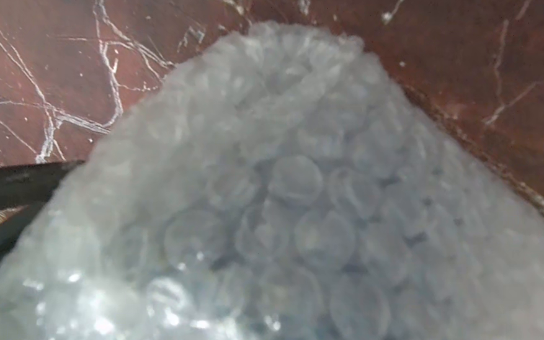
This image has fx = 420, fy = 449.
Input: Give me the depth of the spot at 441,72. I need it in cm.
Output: 11.4
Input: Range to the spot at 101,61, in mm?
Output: 180
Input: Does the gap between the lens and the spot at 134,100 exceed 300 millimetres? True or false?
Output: false
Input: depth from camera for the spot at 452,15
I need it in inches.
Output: 4.2
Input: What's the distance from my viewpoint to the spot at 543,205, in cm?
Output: 11.7
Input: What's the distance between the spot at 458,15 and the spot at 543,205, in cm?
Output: 5.5
